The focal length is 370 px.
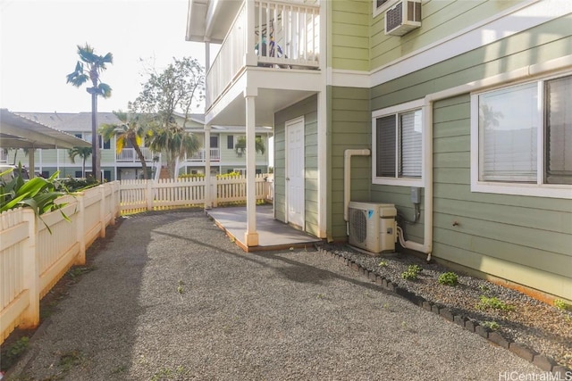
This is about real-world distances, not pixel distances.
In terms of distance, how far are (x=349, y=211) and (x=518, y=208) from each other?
270 centimetres

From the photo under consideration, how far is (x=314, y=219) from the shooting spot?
662 centimetres

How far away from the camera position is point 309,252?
5770mm

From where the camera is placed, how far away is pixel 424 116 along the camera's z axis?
5043 mm

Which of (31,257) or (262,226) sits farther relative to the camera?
(262,226)

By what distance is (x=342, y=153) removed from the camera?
6.27 meters

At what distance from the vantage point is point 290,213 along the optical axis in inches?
310

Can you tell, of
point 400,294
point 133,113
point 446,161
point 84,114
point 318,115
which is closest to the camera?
point 400,294

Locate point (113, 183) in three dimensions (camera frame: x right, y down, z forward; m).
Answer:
(-4.70, -0.19, 9.96)

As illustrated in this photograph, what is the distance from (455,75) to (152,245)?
18.0 feet

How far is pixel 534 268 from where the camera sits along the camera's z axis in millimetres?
3670

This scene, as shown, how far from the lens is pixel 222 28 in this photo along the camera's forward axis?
1108 centimetres

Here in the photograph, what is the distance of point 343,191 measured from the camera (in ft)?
20.6

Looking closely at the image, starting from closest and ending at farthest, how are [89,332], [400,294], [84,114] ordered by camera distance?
[89,332], [400,294], [84,114]

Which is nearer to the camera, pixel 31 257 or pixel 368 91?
pixel 31 257

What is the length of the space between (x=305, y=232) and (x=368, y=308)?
353 centimetres

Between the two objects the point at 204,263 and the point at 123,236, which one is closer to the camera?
the point at 204,263

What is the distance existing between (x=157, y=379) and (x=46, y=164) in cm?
3148

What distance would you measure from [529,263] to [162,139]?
1883 centimetres

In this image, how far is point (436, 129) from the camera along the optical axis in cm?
494

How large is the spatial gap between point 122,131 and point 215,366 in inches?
855

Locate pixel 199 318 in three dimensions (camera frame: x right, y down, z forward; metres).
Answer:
(-0.78, 1.16, 3.30)

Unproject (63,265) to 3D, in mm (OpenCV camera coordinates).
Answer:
(-2749, 929, 4535)
